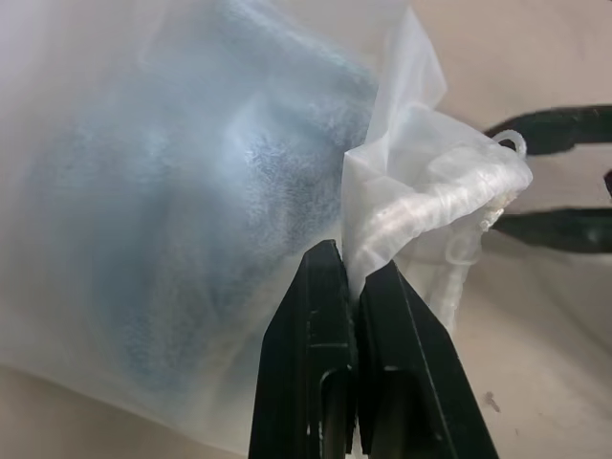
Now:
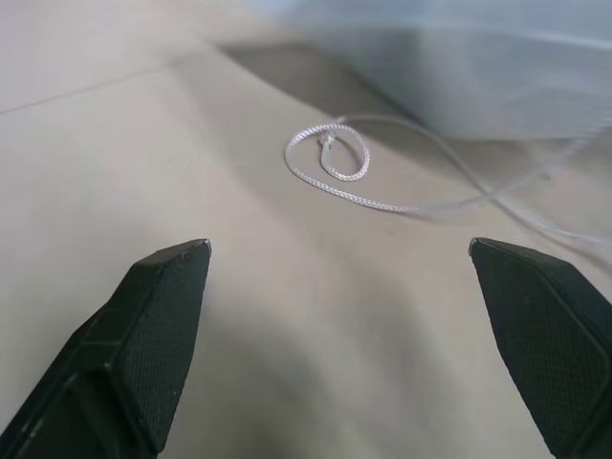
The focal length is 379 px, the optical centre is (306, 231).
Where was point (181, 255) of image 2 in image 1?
on the gripper
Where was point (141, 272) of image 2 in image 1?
on the gripper
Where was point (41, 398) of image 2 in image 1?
on the gripper
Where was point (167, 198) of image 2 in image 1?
out of view
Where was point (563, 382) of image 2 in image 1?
on the gripper
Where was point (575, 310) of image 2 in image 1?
on the gripper
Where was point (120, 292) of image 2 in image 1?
on the gripper
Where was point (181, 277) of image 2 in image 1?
on the gripper
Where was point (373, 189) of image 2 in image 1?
out of view
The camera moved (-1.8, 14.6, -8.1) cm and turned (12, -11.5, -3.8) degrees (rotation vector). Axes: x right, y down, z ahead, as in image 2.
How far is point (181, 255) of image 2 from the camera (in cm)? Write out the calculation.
Same point in image 1: it moves with the camera, so can't triangulate
Depth by eye ≈ 8.4 cm
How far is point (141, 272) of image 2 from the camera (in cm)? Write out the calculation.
Same point in image 1: it moves with the camera, so can't triangulate
Depth by eye ≈ 7.4 cm
